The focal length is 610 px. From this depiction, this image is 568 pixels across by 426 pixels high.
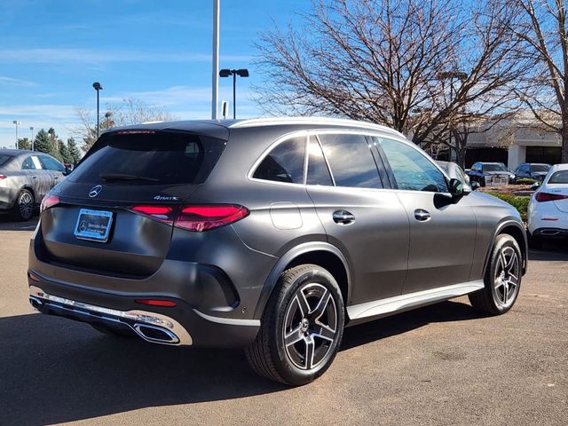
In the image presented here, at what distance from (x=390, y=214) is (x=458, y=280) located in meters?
1.23

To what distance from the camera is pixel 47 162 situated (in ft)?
49.8

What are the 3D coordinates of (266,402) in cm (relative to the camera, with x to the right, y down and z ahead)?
(-11, 119, 385)

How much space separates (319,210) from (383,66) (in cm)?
1126

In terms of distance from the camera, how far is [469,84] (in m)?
14.8

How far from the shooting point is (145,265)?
3.68 meters

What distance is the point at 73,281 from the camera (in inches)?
156

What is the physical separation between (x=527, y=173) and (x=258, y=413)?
3882cm

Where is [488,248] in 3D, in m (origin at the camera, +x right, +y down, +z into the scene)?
(1.94, 0.34, 5.81)

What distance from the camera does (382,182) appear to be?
192 inches

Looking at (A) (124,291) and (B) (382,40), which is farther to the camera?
(B) (382,40)

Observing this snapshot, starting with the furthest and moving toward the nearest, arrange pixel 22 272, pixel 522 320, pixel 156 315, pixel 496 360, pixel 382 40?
1. pixel 382 40
2. pixel 22 272
3. pixel 522 320
4. pixel 496 360
5. pixel 156 315

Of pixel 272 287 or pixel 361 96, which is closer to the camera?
pixel 272 287

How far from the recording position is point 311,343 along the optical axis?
4117 millimetres

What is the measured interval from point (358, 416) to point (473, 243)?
2.51m

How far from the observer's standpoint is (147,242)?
12.1 feet

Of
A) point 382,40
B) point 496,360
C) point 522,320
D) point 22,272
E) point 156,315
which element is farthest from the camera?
point 382,40

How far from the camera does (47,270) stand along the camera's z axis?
13.6 ft

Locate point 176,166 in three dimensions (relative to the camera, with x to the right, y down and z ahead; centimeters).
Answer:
(-69, -30, 392)

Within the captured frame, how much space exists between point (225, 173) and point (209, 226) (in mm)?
403

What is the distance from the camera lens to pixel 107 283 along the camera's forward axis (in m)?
3.78

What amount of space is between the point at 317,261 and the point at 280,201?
1.84ft
